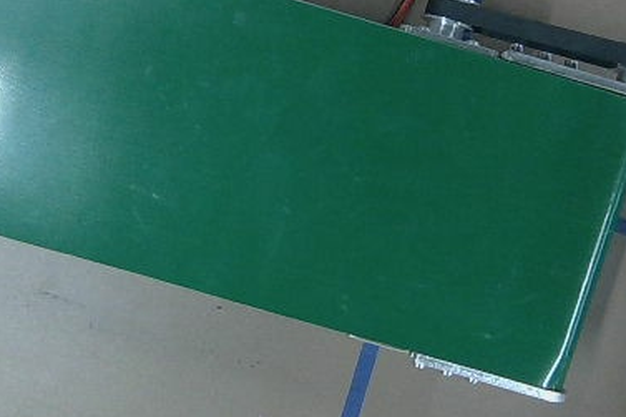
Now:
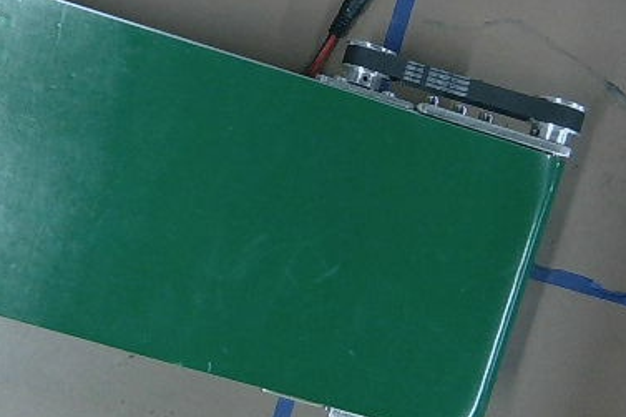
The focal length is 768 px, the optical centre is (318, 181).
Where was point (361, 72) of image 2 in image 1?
[443, 22]
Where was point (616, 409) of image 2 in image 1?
out of view
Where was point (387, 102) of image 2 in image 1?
[471, 50]
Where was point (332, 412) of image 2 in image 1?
[418, 358]
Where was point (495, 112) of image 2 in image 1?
[581, 59]
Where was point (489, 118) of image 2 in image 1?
[575, 65]
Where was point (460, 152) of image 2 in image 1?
[546, 98]
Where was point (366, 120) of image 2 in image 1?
[450, 68]
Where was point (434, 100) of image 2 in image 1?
[518, 48]
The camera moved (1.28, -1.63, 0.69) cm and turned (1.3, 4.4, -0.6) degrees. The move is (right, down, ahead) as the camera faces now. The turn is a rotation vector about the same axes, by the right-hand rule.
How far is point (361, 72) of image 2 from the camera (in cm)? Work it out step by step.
In image 1: (443, 22)
Lens distortion: small
Corrected for the turn = (443, 22) rotated by (-1.3, -4.4, 0.6) degrees = (384, 43)
Parallax in y = 43 − 72 = -29 px
Pixels from centre = 43 − 181 = -138 px
Depth = (focal length × move down − pixels from centre × move ahead) / parallax = (768 × (-1.63) − (-138) × 0.69) / (-29) = (-1251.84 − (-95.22)) / (-29) = -1156.62 / (-29) = 39.9 cm
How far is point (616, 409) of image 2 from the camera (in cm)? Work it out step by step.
In image 1: out of view, so can't triangulate
Estimated depth ≈ 46.3 cm
